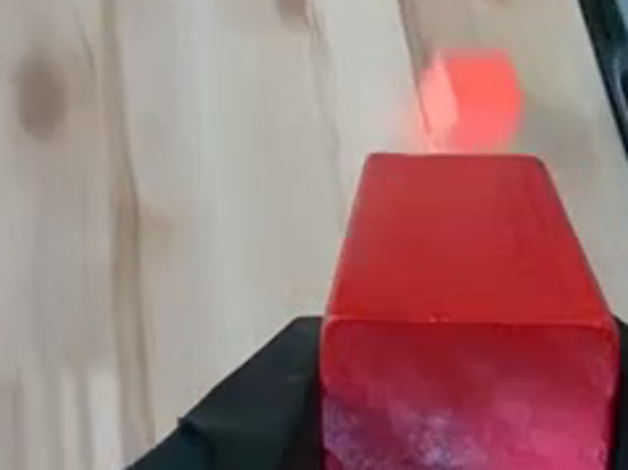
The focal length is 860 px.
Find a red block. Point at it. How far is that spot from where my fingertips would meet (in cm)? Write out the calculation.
Where the fingertips would meet: at (451, 363), depth ≈ 11.0 cm
Red block: at (468, 339), depth ≈ 8.6 cm
Forward = object depth - fingertip depth = 8.6 - 11.0 = -2.4 cm
Right of the fingertips ≈ 0.0 cm
Down from the fingertips ≈ -0.6 cm
Distance = √(forward² + right² + down²) = √((-2.4)² + 0.0² + (-0.6)²) = 2.5 cm
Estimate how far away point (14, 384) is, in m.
0.29
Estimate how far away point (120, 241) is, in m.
0.32
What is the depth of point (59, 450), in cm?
28.6
